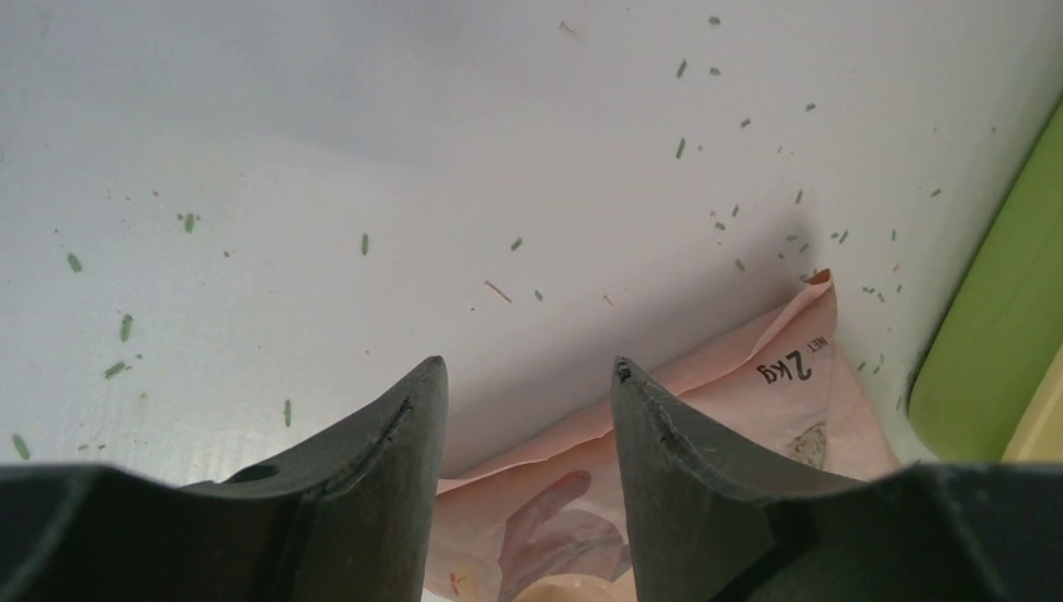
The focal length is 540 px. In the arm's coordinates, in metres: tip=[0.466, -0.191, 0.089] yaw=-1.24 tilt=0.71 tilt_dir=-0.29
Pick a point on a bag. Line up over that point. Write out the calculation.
Bag: at (529, 527)
Going straight down, the gripper lands at: (443, 293)
Gap right in the image ≈ 0.023 m
Gap up in the image ≈ -0.101 m
Image right, in the arm's axes = (cos(yaw), sin(yaw)) = (cos(-1.24), sin(-1.24)) = (0.325, -0.946)
Image up, in the arm's axes = (-sin(yaw), cos(yaw)) = (0.946, 0.325)
Move = gap right × image right + gap up × image up = 0.023 × (0.325, -0.946) + (-0.101) × (0.946, 0.325) = (-0.088, -0.055) m
Goal = tip + move = (0.466, -0.191) + (-0.088, -0.055) = (0.378, -0.246) m
Distance to move = √((-0.088)² + (-0.055)²) = 0.104 m
Lined up already (within 0.02 m)? 0.104 ≥ 0.02, so no
